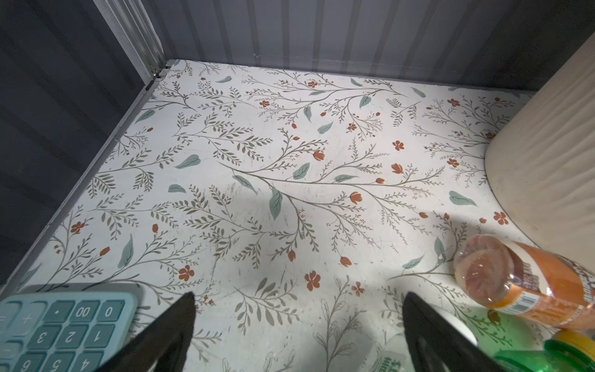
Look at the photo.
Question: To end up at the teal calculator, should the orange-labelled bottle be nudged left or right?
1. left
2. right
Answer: 1

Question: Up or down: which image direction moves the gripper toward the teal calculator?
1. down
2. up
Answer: 1

